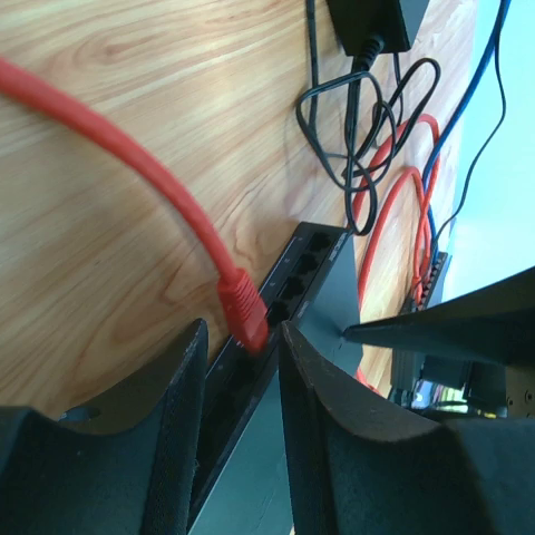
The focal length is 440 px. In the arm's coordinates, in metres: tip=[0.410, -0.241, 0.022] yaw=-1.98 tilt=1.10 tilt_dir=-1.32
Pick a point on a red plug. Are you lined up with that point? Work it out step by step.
Red plug: pixel (245, 309)
Going straight down, the gripper lands at: (240, 330)
Gap right in the picture ≈ 0.000 m
Gap up in the picture ≈ 0.009 m
Picture right, in the arm's axes = (cos(yaw), sin(yaw)) = (cos(-1.98), sin(-1.98)) = (-0.398, -0.917)
Picture up, in the arm's axes = (-sin(yaw), cos(yaw)) = (0.917, -0.398)
Move = gap right × picture right + gap up × picture up = 0.000 × (-0.398, -0.917) + 0.009 × (0.917, -0.398) = (0.008, -0.004) m
Goal = tip + move = (0.410, -0.241) + (0.008, -0.004) = (0.418, -0.245) m
Length of the move = √(0.008² + (-0.004)²) = 0.009 m
Lined up (within 0.02 m)? 0.009 < 0.02, so yes
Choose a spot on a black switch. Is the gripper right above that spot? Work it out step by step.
Black switch: pixel (303, 268)
Going straight down, the gripper lands at: (240, 330)
Gap right in the picture ≈ 0.054 m
Gap up in the picture ≈ 0.008 m
Picture right, in the arm's axes = (cos(yaw), sin(yaw)) = (cos(-1.98), sin(-1.98)) = (-0.398, -0.917)
Picture up, in the arm's axes = (-sin(yaw), cos(yaw)) = (0.917, -0.398)
Move = gap right × picture right + gap up × picture up = 0.054 × (-0.398, -0.917) + 0.008 × (0.917, -0.398) = (-0.014, -0.053) m
Goal = tip + move = (0.410, -0.241) + (-0.014, -0.053) = (0.396, -0.294) m
Length of the move = √((-0.014)² + (-0.053)²) = 0.055 m
Lined up (within 0.02 m)? 0.055 ≥ 0.02, so no
